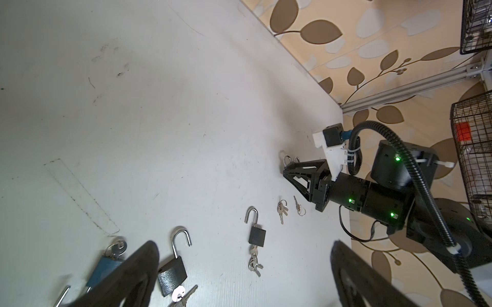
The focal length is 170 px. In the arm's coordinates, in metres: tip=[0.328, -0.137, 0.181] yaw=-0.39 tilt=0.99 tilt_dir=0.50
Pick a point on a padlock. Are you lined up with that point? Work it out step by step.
Padlock: pixel (171, 274)
Where the gripper would land if lowered straight down: (148, 223)
Offset right in the picture ≈ 0.030 m
Offset up in the picture ≈ -0.058 m
Picture right, in the arm's axes = (cos(yaw), sin(yaw)) = (cos(-0.39), sin(-0.39)) = (0.925, -0.380)
Picture up, in the arm's axes = (-sin(yaw), cos(yaw)) = (0.380, 0.925)
Move = offset right × picture right + offset up × picture up = 0.030 × (0.925, -0.380) + (-0.058) × (0.380, 0.925) = (0.006, -0.065) m
New position = tip + move = (0.328, -0.137) + (0.006, -0.065) = (0.334, -0.202) m
Length of the move = √(0.006² + (-0.065)²) = 0.065 m
Lined up (within 0.02 m)? 0.065 ≥ 0.02, so no
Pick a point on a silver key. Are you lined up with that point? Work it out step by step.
Silver key: pixel (282, 209)
Where the gripper would land if lowered straight down: (148, 223)
Offset right in the picture ≈ 0.273 m
Offset up in the picture ≈ 0.004 m
Picture right, in the arm's axes = (cos(yaw), sin(yaw)) = (cos(-0.39), sin(-0.39)) = (0.925, -0.380)
Picture up, in the arm's axes = (-sin(yaw), cos(yaw)) = (0.380, 0.925)
Move = offset right × picture right + offset up × picture up = 0.273 × (0.925, -0.380) + 0.004 × (0.380, 0.925) = (0.254, -0.100) m
New position = tip + move = (0.328, -0.137) + (0.254, -0.100) = (0.582, -0.237) m
Length of the move = √(0.254² + (-0.100)²) = 0.273 m
Lined up (within 0.02 m)? 0.273 ≥ 0.02, so no
